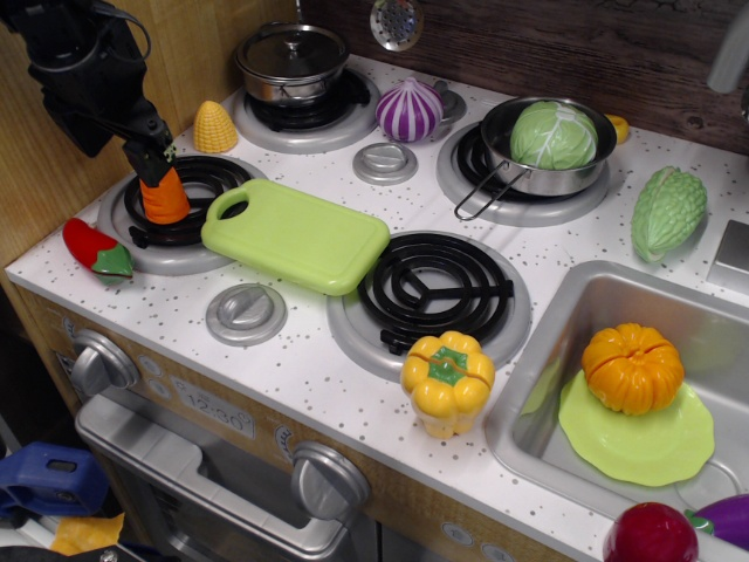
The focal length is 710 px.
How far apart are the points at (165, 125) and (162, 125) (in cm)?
2.1
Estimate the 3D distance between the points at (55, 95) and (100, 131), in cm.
4.5
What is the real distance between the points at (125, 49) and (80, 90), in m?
0.037
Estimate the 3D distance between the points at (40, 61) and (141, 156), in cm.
7.5
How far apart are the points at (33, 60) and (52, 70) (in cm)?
1.2
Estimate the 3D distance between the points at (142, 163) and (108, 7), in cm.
9.0
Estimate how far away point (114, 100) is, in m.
0.427
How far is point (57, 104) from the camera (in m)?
0.450
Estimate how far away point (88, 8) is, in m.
0.373
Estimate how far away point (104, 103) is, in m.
0.422
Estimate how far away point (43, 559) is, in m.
0.257
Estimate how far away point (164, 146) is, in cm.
43.5
